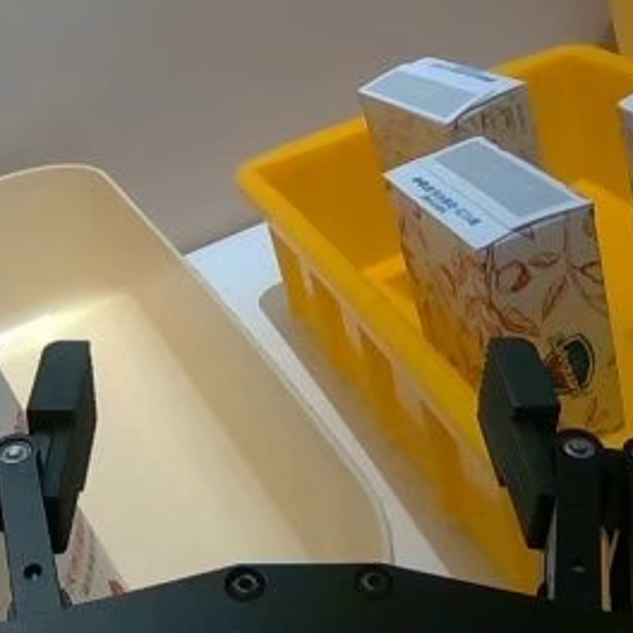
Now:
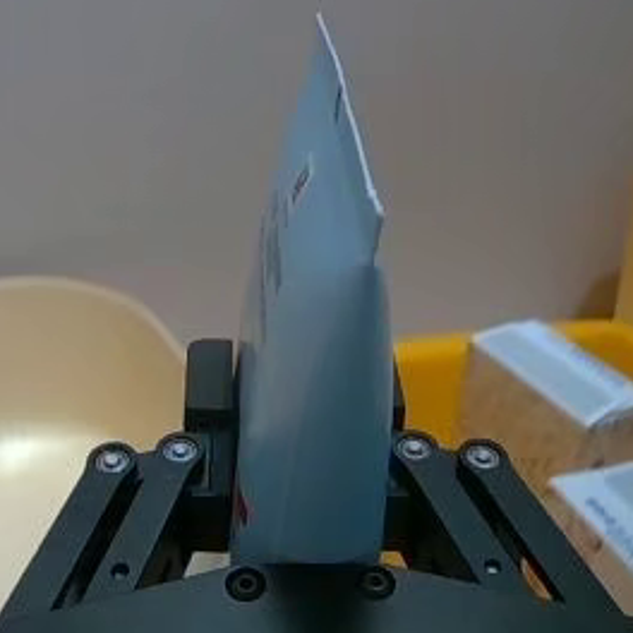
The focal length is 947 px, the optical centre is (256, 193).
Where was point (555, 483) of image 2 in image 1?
[389, 176]
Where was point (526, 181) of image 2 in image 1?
out of view
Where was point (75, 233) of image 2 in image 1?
[34, 126]
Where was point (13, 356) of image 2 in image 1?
[14, 244]
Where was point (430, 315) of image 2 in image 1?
hidden
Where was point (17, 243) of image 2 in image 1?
out of view
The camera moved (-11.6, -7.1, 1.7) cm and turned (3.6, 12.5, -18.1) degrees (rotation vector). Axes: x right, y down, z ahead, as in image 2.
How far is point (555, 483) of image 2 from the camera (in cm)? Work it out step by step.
Same point in image 1: (389, 176)
Lens distortion: small
Without the rotation = (389, 176) rotated by (-3.6, -12.5, 18.1) degrees = (174, 244)
Shift in x = 174 − 555 = -381 px
Pixels from centre = 174 − 256 = -82 px
Depth = (focal length × move right − pixels from centre × move ahead) ÷ shift = (947 × (-11.6) − (-82) × 1.7) ÷ (-381) = (-10985.2 − (-139.4)) ÷ (-381) = -10845.8 ÷ (-381) = 28.5 cm
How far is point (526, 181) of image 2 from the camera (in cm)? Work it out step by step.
Same point in image 1: out of view, so can't triangulate
Estimated depth ≈ 53.4 cm
